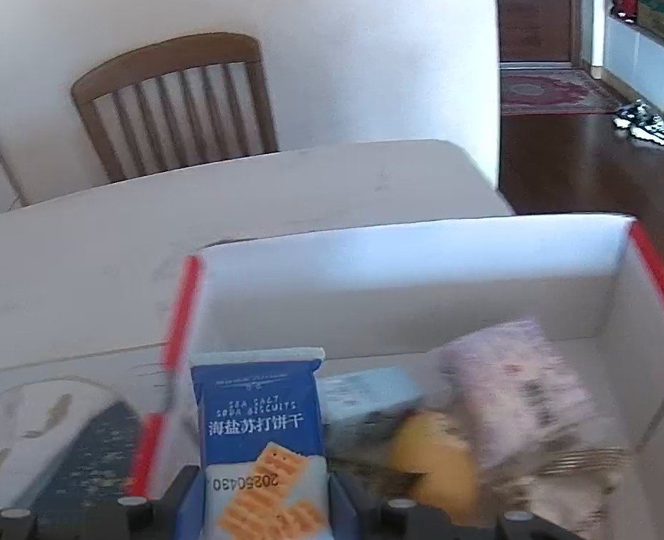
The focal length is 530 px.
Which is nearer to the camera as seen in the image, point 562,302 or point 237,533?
point 237,533

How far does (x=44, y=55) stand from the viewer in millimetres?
1082

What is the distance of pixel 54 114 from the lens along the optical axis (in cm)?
118.0

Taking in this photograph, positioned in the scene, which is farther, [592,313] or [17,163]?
[17,163]

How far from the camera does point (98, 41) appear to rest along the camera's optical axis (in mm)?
1086

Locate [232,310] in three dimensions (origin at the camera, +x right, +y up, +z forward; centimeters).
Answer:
(-6.5, -2.6, 34.6)

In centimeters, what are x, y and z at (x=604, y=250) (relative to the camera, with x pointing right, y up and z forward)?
(17.4, 1.8, 31.2)

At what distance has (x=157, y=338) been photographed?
0.42 metres

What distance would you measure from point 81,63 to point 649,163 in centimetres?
212.9

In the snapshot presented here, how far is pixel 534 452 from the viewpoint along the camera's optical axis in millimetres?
250

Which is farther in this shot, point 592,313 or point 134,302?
point 134,302

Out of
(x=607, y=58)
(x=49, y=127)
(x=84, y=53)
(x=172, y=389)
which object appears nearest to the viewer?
(x=172, y=389)

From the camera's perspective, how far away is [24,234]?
23.41 inches

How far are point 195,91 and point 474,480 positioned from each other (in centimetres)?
114.5

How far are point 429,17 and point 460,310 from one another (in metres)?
1.02

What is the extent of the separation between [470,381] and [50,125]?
1280 mm

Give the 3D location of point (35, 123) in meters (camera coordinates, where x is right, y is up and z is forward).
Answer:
(-0.734, 0.402, 1.186)

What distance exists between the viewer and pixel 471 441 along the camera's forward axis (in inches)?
10.24

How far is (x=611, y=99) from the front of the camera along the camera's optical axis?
2.45 meters

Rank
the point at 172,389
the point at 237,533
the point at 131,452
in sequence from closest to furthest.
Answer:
1. the point at 237,533
2. the point at 172,389
3. the point at 131,452

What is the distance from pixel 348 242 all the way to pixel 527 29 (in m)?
2.96

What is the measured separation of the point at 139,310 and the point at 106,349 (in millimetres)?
48

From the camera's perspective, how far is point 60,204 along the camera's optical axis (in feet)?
2.08
